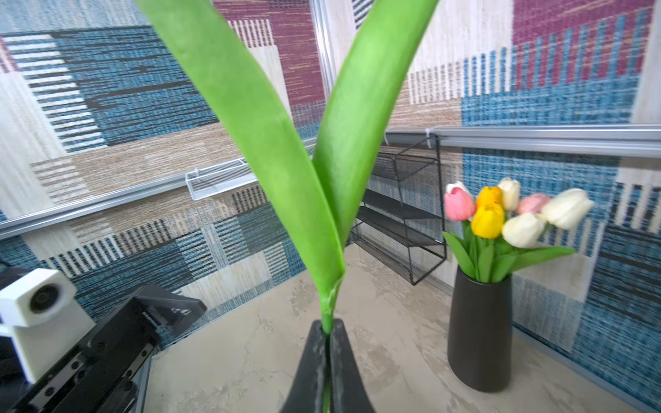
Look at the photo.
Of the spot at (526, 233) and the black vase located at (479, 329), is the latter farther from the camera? Yes
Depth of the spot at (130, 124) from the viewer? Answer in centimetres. 55.1 centimetres
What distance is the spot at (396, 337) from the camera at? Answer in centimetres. 52.3 centimetres
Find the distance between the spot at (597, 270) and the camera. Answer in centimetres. 36.8 centimetres
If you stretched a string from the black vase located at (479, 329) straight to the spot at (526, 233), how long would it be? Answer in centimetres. 17.4 centimetres
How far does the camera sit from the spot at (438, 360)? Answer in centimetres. 46.1 centimetres
